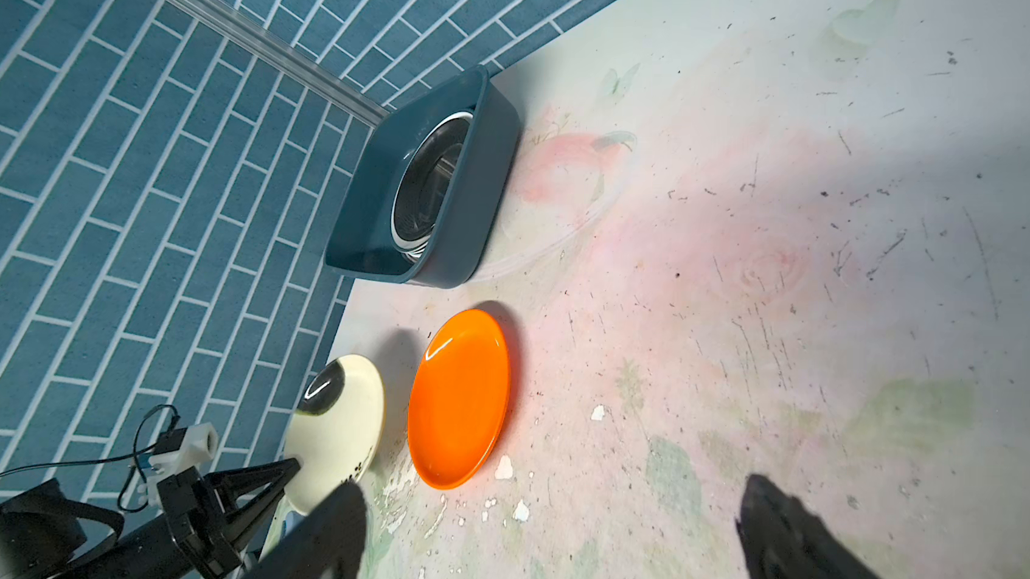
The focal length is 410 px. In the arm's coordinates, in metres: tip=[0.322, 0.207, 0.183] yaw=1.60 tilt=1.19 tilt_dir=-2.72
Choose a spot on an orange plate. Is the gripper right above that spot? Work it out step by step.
Orange plate: pixel (464, 373)
Spot straight below the gripper: (782, 521)
Offset right in the image ≈ -0.251 m
Offset up in the image ≈ 0.123 m
Image right, in the arm's axes = (cos(yaw), sin(yaw)) = (cos(1.60), sin(1.60)) = (-0.029, 1.000)
Image up, in the arm's axes = (-sin(yaw), cos(yaw)) = (-1.000, -0.029)
Move = offset right * image right + offset up * image up = -0.251 * (-0.029, 1.000) + 0.123 * (-1.000, -0.029) = (-0.116, -0.255) m
Goal = tip + move = (0.322, 0.207) + (-0.116, -0.255) = (0.206, -0.048) m
Length of the move = sqrt((-0.116)^2 + (-0.255)^2) = 0.280 m
Lined up (within 0.02 m)? 0.280 >= 0.02, so no
